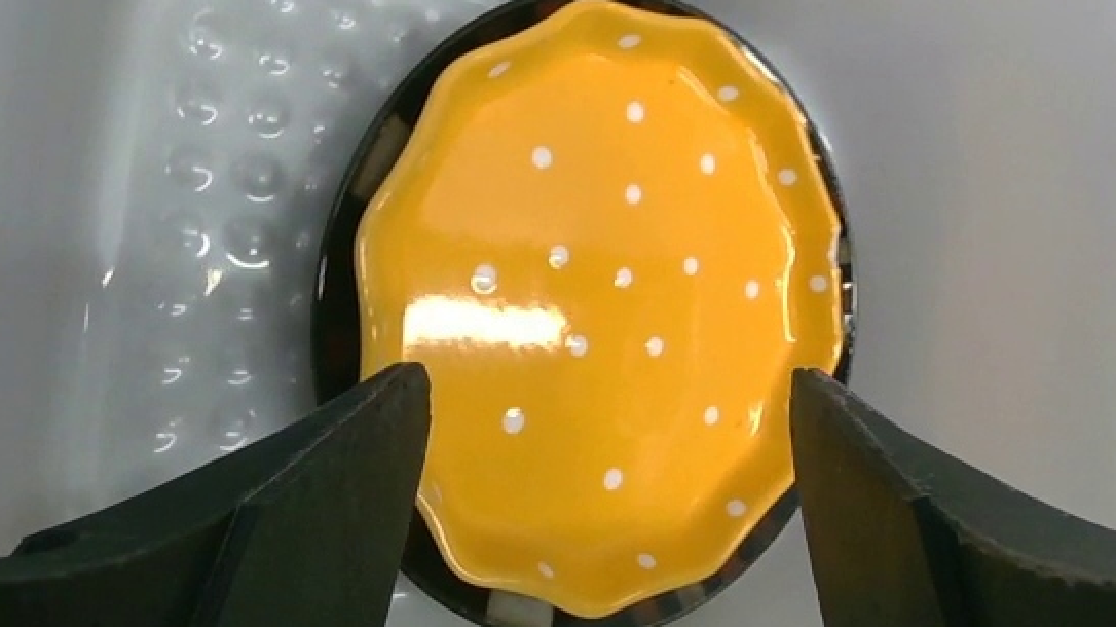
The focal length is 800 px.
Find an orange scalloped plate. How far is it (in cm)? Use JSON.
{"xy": [594, 241], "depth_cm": 26.4}
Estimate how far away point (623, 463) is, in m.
0.272
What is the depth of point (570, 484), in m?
0.258
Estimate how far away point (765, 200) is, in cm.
31.2
